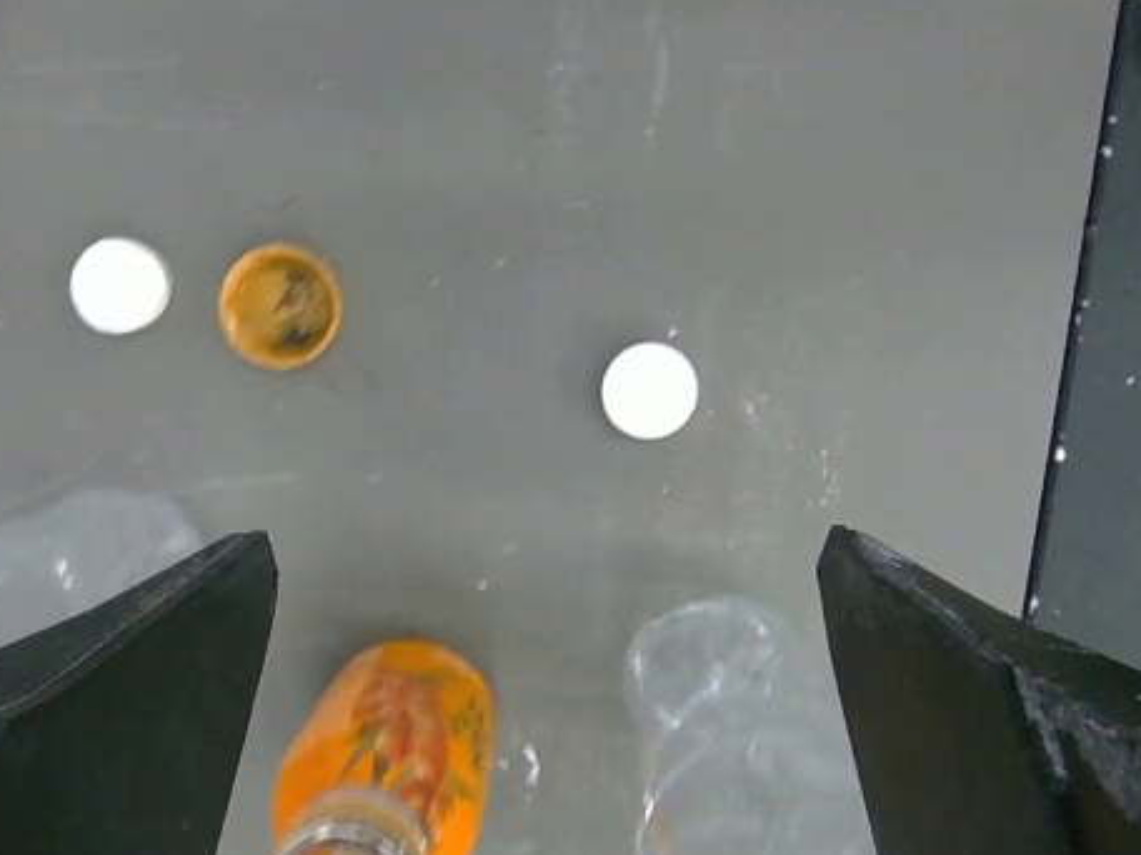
**Quick check: how far is the white cap at (649, 386) from the bottle at (381, 791)? In inches, please. Roughly is fine.**
About 6 inches.

**Which is the more distant of the white cap at (649, 386) and the bottle at (381, 791)?**
The white cap.

**Would the white cap at (649, 386) go between two walls 0.7 inches apart?**
Nope.

